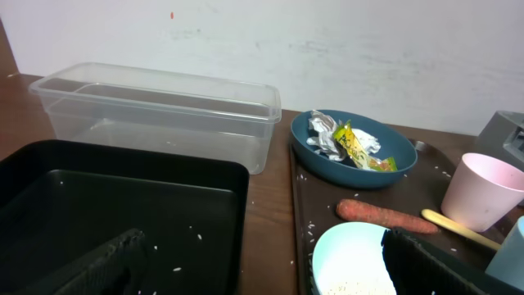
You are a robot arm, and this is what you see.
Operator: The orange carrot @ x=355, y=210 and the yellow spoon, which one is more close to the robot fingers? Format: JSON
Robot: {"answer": "orange carrot"}
